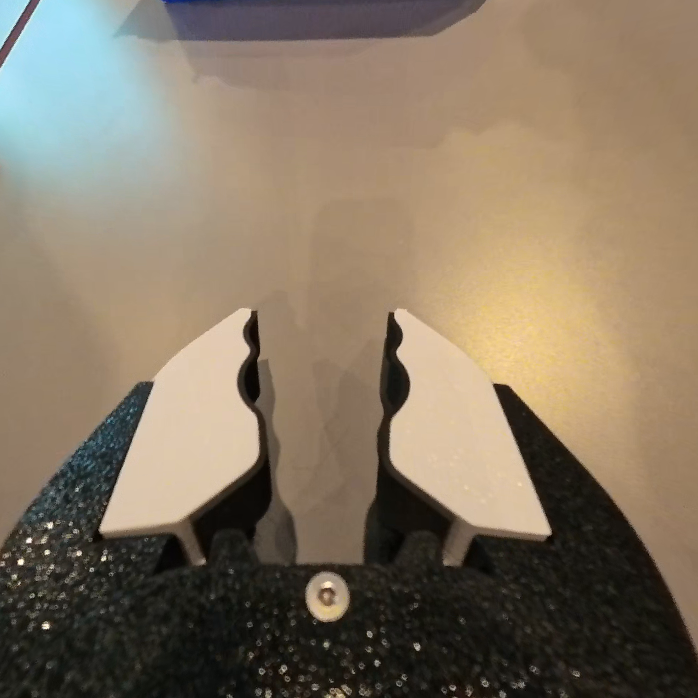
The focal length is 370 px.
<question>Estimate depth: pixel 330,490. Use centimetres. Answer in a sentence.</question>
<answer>I'd estimate 14.2 cm.</answer>
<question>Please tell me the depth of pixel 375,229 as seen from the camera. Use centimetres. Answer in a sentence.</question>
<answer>It's about 18.0 cm away.</answer>
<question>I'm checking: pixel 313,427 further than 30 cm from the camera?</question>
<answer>No</answer>
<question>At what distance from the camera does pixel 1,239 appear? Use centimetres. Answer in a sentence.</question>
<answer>It's about 23.9 cm away.</answer>
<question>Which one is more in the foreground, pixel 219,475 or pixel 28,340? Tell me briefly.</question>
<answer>Pixel 219,475.</answer>
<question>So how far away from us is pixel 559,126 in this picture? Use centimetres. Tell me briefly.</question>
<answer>18.0 cm or so.</answer>
